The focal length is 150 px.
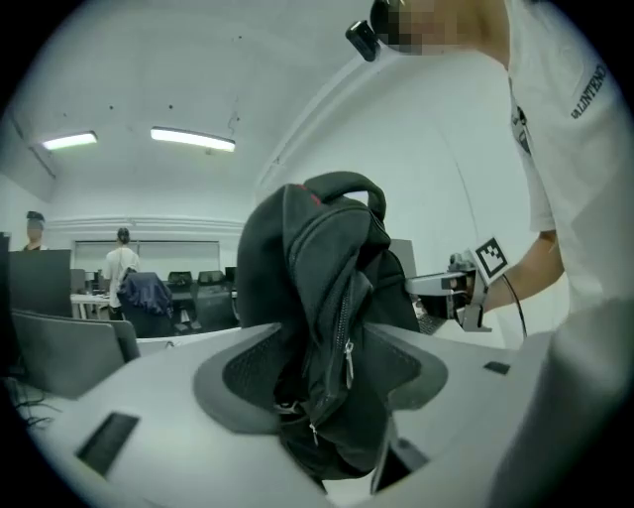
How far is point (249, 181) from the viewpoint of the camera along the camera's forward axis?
111.09 inches

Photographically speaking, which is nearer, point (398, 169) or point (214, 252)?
point (398, 169)

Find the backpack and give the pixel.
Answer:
(318, 327)

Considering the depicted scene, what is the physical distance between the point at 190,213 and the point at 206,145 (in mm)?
1365

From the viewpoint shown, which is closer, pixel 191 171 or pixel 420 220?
pixel 420 220

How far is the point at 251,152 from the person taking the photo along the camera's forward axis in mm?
2245

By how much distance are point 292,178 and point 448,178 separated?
2272 millimetres

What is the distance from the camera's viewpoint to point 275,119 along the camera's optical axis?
179.5 cm

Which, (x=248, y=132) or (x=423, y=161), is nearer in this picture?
(x=423, y=161)

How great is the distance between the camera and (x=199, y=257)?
8.257ft

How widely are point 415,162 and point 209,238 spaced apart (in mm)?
3402

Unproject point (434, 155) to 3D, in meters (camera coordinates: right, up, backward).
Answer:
(0.854, 0.720, -0.828)

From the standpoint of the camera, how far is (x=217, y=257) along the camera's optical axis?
8.917 feet

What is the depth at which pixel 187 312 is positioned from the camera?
1518 mm

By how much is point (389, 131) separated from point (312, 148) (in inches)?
49.95

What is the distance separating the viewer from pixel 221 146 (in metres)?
1.517

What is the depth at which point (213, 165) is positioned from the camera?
2.197 metres

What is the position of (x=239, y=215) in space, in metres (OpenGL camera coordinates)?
(-1.599, 0.732, -2.744)
